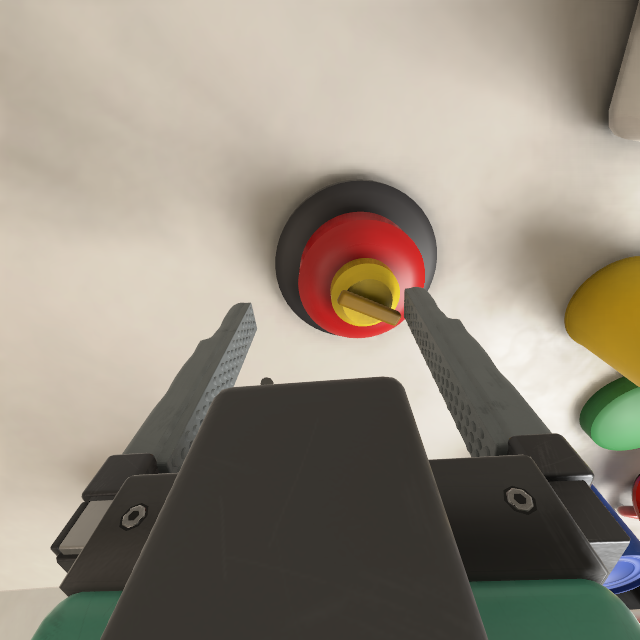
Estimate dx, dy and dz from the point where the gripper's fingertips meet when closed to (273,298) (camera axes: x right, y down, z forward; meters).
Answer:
(-0.041, -0.011, 0.077)

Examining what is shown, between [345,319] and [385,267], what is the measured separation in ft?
0.125

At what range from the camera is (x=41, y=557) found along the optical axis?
43.0cm

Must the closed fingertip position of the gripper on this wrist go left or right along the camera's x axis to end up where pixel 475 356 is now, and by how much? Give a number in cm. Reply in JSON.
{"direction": "right", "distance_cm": 4.7}

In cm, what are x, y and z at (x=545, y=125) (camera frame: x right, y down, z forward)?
(13.9, -12.0, 19.1)

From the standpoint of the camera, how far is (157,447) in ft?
0.272

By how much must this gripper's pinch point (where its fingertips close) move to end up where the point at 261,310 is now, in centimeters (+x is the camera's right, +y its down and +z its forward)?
(-5.2, -0.2, 8.2)

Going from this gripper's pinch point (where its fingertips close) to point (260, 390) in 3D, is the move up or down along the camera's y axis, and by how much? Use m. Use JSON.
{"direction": "down", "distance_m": 0.017}

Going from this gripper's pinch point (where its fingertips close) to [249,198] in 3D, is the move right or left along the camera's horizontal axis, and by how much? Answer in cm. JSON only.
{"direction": "left", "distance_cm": 5.2}

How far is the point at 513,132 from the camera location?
193 mm

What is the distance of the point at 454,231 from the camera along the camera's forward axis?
222 mm

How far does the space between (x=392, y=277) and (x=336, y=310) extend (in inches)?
1.46

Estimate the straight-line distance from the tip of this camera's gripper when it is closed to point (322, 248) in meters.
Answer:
0.038

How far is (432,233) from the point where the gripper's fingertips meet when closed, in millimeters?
100

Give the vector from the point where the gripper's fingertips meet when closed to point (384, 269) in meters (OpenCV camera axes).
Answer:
(0.031, -0.022, 0.004)

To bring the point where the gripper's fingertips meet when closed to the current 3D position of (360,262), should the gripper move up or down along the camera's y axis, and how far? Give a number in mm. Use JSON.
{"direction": "up", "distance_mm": 26}

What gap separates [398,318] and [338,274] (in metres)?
0.042

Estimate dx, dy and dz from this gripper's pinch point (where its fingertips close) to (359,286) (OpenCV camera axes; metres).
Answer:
(0.017, -0.012, 0.000)

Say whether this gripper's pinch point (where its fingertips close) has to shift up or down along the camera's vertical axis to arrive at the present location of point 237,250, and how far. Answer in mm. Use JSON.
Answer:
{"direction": "up", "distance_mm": 45}

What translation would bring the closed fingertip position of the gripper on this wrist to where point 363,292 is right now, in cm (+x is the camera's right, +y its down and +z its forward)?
(2.0, -0.9, 0.2)
